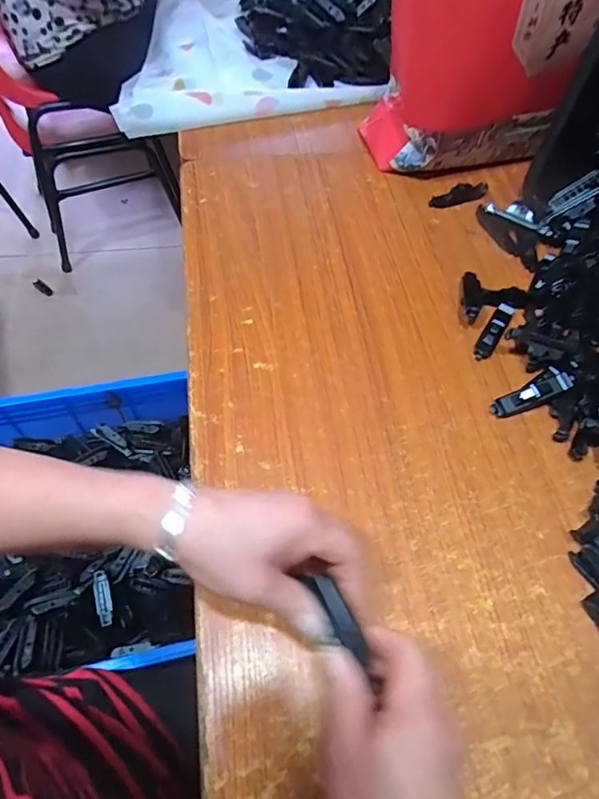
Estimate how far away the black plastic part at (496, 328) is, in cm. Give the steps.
Endpoints: (509, 305), (477, 360)
True size ≈ 6.7 cm
Size in the image = sqrt((509 - 477)^2 + (360 - 305)^2) = 64 px
Focal length ≈ 490 px
Depth = focal length * true size / size in the image = 490 * 6.7 / 64 = 51.3 cm
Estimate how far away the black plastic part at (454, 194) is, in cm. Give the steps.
Endpoints: (428, 204), (488, 187)
True size ≈ 8.0 cm
Size in the image = sqrt((488 - 428)^2 + (204 - 187)^2) = 62 px
Depth = focal length * true size / size in the image = 490 * 8.0 / 62 = 63.2 cm
